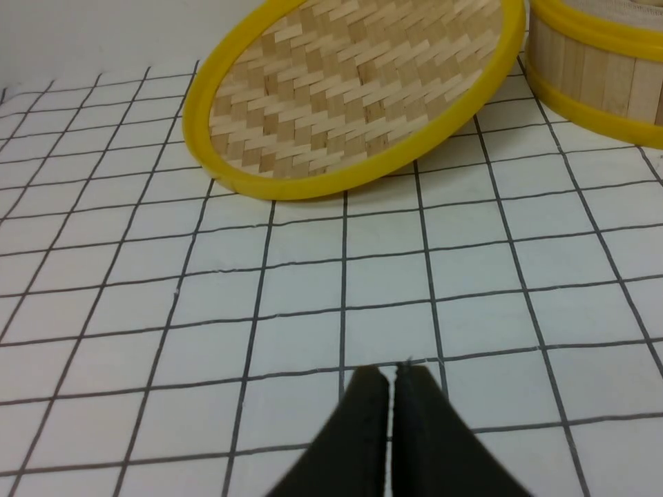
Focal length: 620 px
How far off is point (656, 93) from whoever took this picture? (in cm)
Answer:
36.8cm.
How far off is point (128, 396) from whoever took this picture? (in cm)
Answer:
30.8cm.
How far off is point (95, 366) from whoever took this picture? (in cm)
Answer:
32.7cm.
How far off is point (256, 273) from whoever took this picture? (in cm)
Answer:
36.1cm.
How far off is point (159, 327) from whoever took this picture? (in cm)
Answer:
34.0cm.
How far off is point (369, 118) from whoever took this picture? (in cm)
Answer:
43.4cm.
